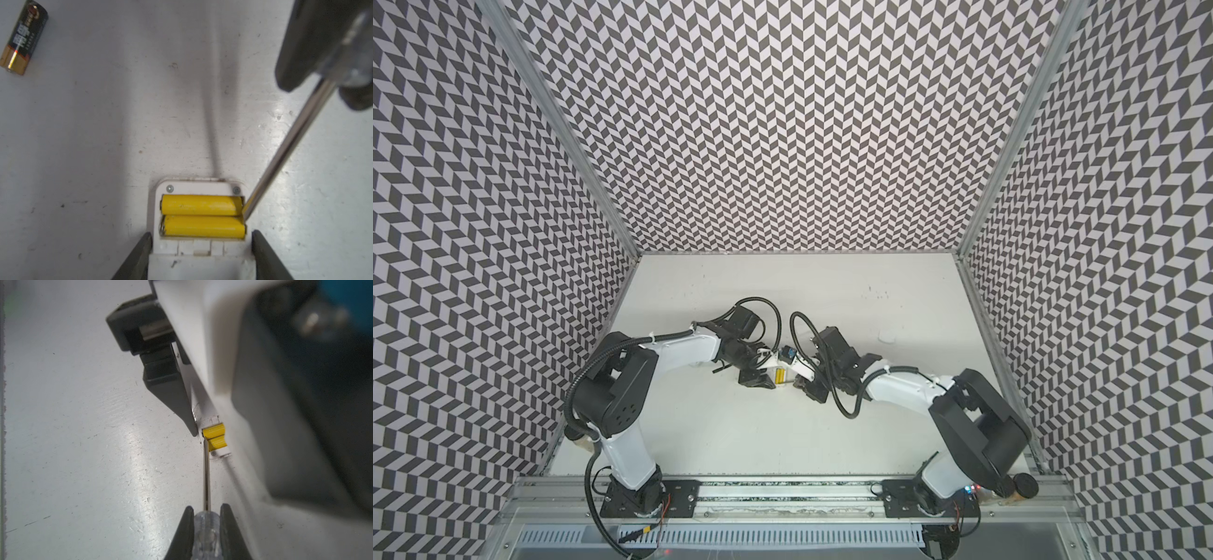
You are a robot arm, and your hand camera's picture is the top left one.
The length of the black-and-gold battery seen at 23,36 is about 0.043 m.
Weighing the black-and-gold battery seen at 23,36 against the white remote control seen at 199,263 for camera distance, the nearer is the white remote control.
